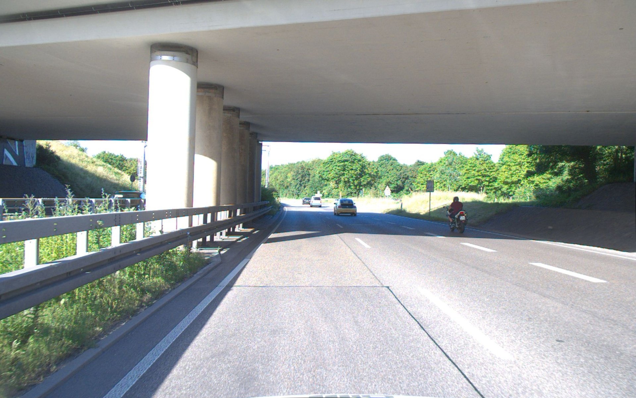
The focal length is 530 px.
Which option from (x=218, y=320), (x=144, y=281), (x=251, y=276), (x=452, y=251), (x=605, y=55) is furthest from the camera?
(x=452, y=251)

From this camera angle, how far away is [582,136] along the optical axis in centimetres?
2942

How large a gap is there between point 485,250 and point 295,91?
8.92 meters

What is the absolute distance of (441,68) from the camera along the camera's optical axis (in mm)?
15693

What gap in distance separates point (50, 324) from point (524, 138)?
99.9ft

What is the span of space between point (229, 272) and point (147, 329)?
510cm

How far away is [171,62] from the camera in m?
14.5

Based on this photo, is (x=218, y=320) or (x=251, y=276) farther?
(x=251, y=276)

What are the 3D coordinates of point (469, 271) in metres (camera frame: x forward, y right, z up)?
(11.61, 3.17, -1.57)

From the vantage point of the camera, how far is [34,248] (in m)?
5.52

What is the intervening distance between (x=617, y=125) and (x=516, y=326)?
22078 mm

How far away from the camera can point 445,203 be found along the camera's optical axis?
5561 centimetres

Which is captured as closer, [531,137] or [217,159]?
[217,159]

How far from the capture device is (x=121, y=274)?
7.95 m

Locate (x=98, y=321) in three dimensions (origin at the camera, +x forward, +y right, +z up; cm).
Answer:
(580, -244, -129)

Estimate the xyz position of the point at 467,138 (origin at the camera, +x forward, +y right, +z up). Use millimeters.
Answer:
(32851, 8866, 3354)

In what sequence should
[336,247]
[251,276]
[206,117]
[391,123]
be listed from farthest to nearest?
[391,123], [206,117], [336,247], [251,276]

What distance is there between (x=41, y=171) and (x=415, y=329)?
56.2 metres

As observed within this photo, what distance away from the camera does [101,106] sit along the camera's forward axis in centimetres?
2671

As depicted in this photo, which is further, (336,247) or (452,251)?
(336,247)

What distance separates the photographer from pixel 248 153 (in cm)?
3072

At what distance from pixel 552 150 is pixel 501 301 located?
33.2 metres

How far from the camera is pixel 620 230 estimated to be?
75.8 feet
